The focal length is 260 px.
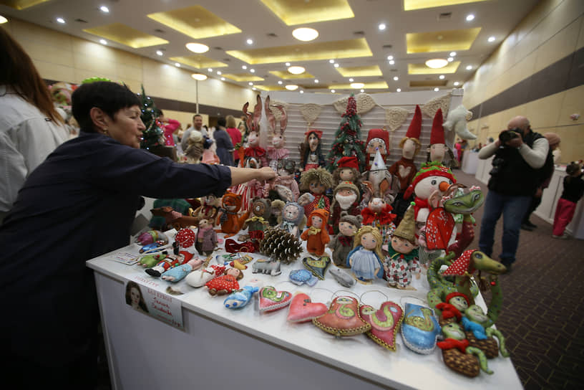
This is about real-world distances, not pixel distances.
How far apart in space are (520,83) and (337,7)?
5.43 metres

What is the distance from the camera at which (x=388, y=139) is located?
2.32 meters

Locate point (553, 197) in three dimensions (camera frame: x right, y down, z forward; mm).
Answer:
(5059, 48, 5008)

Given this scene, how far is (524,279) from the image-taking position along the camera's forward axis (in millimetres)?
2947

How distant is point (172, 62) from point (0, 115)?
11361mm

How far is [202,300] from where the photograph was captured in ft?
3.77

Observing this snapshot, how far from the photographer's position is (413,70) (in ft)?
34.0

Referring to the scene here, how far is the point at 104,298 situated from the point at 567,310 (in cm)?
381

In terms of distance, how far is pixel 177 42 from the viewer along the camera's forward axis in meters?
8.02

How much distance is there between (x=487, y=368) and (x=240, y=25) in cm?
753

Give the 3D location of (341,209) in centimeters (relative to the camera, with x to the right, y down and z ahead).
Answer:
(38, 11, 200)

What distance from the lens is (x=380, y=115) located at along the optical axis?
246 cm

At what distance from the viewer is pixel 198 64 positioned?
1123 cm

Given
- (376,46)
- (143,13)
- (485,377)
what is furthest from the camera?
(376,46)

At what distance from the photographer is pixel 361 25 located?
236 inches

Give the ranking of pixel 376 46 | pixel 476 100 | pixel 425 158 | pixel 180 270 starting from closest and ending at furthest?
pixel 180 270 < pixel 425 158 < pixel 376 46 < pixel 476 100

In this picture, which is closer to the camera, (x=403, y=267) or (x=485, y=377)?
(x=485, y=377)

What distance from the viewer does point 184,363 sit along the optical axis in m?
1.23

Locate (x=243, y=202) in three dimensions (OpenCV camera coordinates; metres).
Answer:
(-0.41, 0.06, 2.18)

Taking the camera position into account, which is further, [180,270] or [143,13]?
[143,13]

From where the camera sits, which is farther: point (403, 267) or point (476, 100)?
point (476, 100)

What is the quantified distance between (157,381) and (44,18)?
32.4ft

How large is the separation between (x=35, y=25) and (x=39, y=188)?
32.7 feet
